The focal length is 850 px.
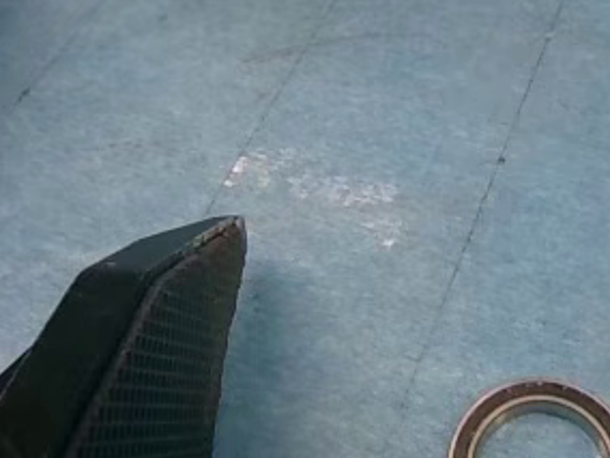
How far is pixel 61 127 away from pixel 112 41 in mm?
19

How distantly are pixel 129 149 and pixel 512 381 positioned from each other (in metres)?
0.067

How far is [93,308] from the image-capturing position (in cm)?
7.7

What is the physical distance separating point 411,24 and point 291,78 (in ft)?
0.074

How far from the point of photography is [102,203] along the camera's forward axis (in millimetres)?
128

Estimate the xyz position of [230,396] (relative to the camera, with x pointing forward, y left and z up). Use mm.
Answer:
(108, 9, -20)

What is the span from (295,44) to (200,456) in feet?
0.246

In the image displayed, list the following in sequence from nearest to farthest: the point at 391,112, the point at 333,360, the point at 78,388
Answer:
the point at 78,388, the point at 333,360, the point at 391,112

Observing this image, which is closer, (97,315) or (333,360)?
(97,315)

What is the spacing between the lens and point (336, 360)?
4.29 inches

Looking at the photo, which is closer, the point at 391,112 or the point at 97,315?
the point at 97,315

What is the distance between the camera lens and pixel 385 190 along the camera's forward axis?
0.122 meters

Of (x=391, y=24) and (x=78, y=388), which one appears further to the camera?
(x=391, y=24)

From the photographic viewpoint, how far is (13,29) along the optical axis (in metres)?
0.152

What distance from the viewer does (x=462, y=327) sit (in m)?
0.109

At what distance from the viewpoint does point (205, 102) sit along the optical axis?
0.448 feet

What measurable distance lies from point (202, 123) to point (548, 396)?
6.7cm

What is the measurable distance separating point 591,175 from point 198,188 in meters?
0.057

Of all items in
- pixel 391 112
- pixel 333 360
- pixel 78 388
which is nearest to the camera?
pixel 78 388

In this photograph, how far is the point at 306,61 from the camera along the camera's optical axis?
0.454 ft

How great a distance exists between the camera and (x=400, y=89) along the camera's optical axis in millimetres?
132

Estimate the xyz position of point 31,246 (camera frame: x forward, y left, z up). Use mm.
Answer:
(125, 37, -2)

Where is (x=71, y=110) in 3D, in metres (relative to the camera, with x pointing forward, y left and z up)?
(0.139, 0.036, 0.019)
